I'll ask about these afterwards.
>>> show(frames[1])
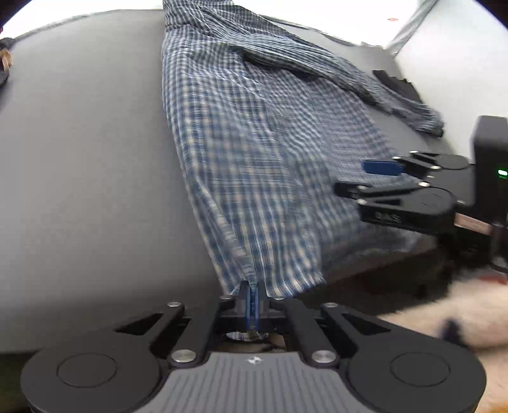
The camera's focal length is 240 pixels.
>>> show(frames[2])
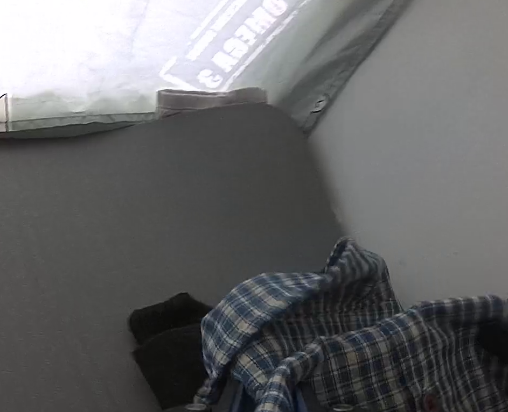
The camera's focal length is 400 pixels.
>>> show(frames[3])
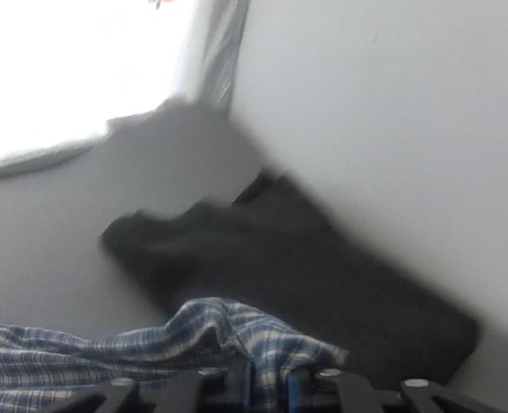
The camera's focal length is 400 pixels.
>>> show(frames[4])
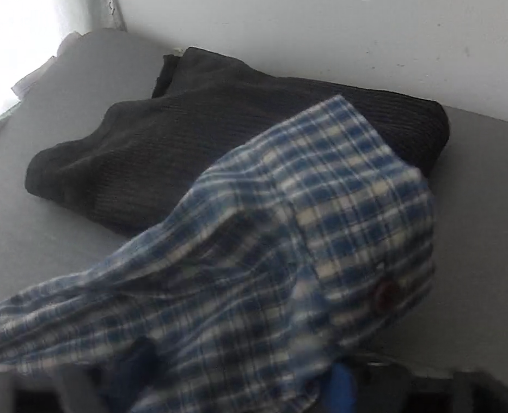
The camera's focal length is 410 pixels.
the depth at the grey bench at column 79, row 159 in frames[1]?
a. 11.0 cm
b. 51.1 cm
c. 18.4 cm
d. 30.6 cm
c
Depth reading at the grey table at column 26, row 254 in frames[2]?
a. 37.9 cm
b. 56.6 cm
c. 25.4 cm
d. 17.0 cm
c
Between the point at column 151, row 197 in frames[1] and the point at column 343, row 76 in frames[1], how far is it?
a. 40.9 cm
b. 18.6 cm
a
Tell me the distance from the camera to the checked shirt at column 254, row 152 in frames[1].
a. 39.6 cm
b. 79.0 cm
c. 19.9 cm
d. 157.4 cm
c
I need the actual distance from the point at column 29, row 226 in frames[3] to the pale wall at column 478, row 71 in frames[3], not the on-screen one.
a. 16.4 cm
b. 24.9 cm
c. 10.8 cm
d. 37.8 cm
d
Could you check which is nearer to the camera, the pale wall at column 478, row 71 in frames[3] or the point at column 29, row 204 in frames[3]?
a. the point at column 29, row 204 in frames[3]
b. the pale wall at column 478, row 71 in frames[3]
b
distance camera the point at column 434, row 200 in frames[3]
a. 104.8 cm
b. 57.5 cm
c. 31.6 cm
c
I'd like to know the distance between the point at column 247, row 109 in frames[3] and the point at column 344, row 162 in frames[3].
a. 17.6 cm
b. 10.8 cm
a
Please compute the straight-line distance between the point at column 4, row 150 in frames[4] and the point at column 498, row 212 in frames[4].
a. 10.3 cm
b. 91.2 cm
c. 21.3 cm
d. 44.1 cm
d
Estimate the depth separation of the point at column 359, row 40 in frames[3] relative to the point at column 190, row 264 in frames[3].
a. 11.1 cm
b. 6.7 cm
a
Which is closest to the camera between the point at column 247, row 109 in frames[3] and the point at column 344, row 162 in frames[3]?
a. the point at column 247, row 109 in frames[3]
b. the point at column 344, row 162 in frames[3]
b
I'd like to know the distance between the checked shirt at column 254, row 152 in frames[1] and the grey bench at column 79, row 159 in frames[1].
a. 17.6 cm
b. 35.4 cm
a
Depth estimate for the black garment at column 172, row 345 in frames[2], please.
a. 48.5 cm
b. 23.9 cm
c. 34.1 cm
b
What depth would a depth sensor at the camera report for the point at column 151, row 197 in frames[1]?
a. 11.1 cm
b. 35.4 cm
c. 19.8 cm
c
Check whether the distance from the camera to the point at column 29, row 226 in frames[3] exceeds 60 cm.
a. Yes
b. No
b
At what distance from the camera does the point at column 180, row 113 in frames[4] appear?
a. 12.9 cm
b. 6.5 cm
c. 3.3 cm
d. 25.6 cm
d
